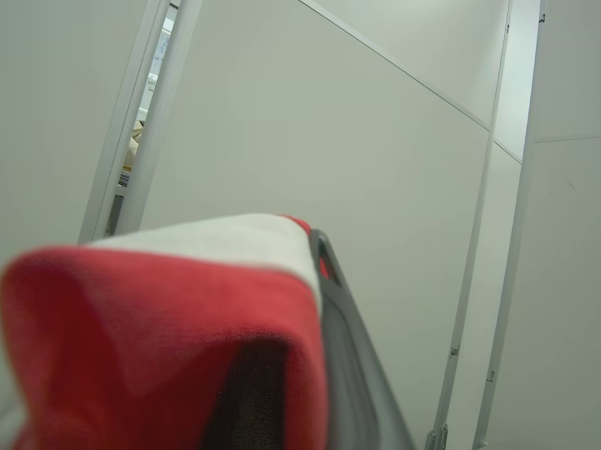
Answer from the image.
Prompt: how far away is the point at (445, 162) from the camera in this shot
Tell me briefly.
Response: About 872mm from the camera.

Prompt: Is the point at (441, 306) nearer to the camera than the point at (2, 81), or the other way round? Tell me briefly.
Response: Pretty sure it's the point at (2, 81).

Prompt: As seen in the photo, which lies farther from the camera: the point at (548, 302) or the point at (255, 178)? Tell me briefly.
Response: It would be the point at (548, 302).

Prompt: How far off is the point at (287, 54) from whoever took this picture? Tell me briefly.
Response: The point at (287, 54) sits about 597mm away.

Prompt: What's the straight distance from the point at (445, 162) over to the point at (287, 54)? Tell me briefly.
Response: It comes to 547mm.

